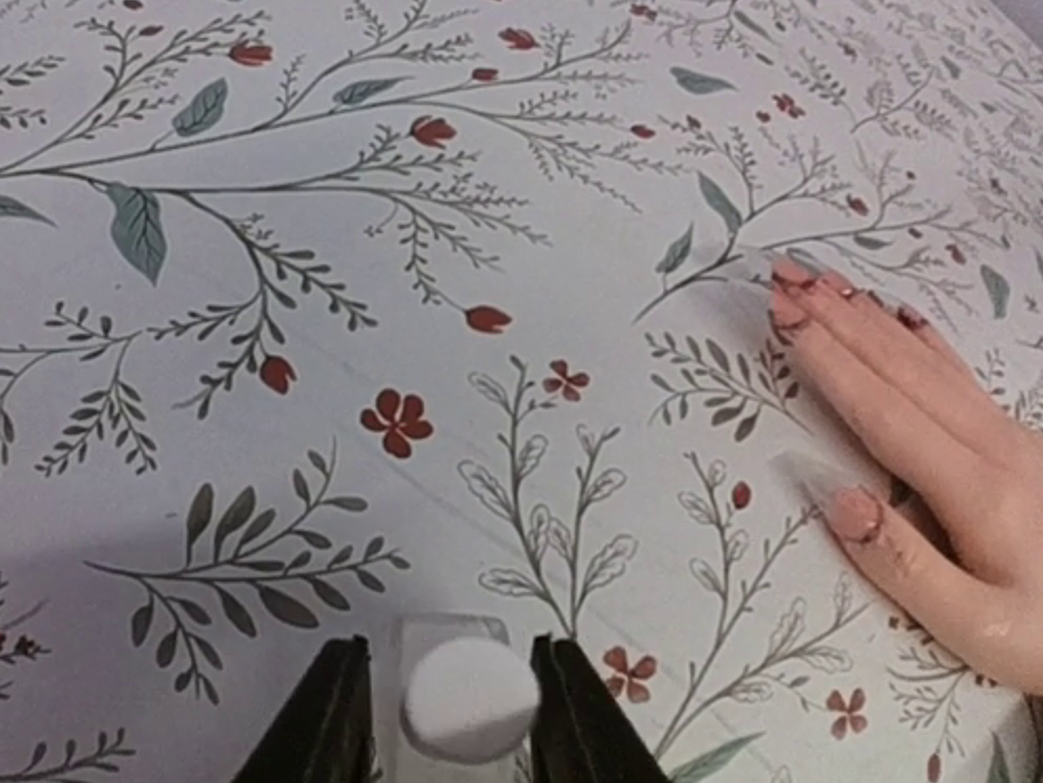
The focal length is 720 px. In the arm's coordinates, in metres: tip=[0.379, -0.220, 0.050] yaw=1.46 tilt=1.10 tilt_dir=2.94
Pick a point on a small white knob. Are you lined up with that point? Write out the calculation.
Small white knob: pixel (466, 695)
Spot straight below the gripper: (409, 698)
Offset right in the picture ≈ -0.002 m
Offset up in the picture ≈ -0.006 m
Picture right, in the arm's axes = (cos(yaw), sin(yaw)) = (cos(1.46), sin(1.46)) = (0.111, 0.994)
Picture up, in the arm's axes = (-sin(yaw), cos(yaw)) = (-0.994, 0.111)
Move = offset right * picture right + offset up * picture up = -0.002 * (0.111, 0.994) + (-0.006) * (-0.994, 0.111) = (0.006, -0.003) m
New position = tip + move = (0.379, -0.220) + (0.006, -0.003) = (0.385, -0.223) m
Length of the move = sqrt(0.006^2 + (-0.003)^2) = 0.007 m
Lined up (within 0.02 m)? 0.007 < 0.02, so yes
